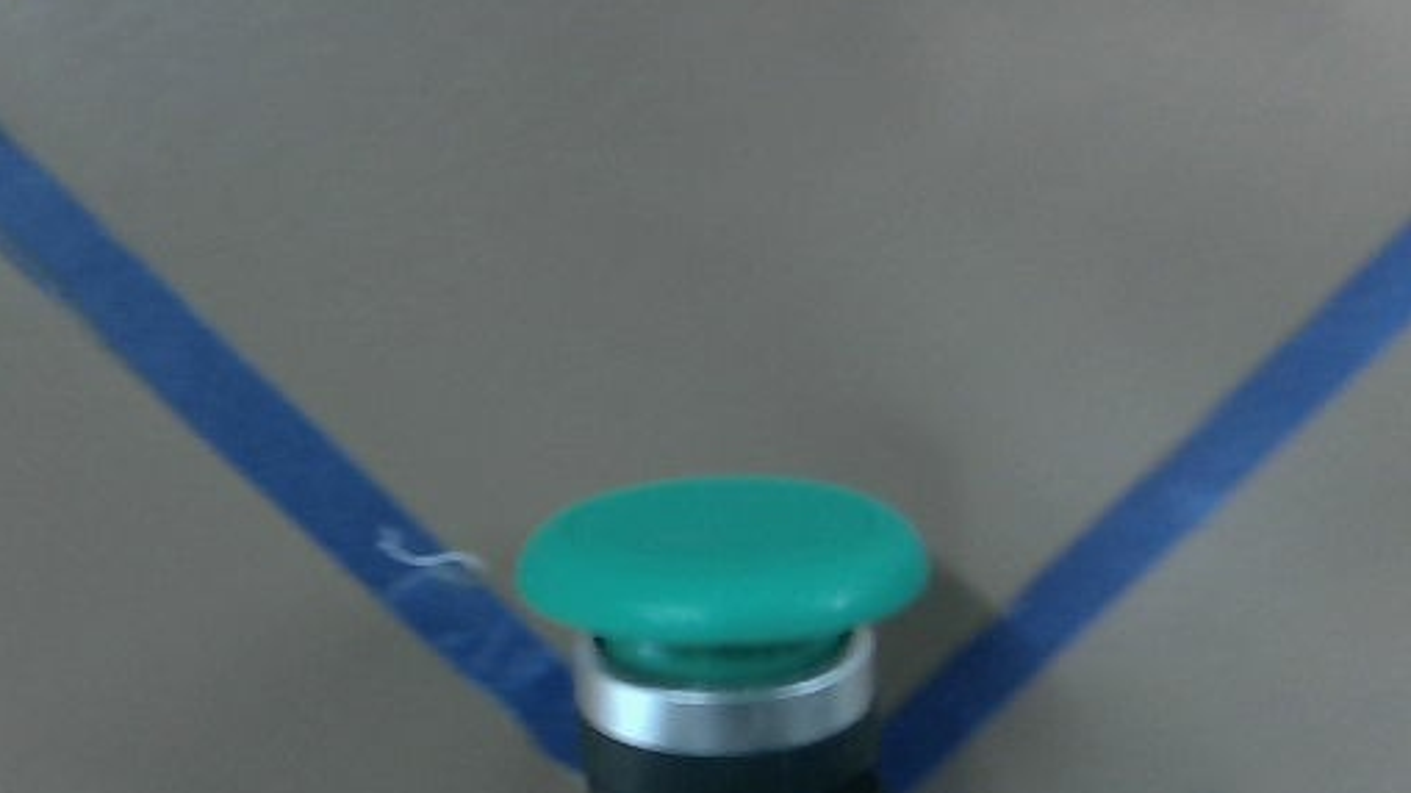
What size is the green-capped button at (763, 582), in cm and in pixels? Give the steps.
Real span ≈ 4.2 cm
Endpoints: (519, 582), (924, 582)
Apparent span = 924 − 519 = 405 px
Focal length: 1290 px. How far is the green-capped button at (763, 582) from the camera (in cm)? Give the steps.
Distance = focal length × real span ÷ apparent span = 1290 × 4.2 ÷ 405 = 13.4 cm
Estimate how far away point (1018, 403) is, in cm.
15.3
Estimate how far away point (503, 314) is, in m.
0.147
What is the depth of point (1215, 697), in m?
0.163
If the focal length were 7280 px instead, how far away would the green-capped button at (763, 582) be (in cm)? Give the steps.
Distance = focal length × real span ÷ apparent span = 7280 × 4.2 ÷ 405 = 75.5 cm
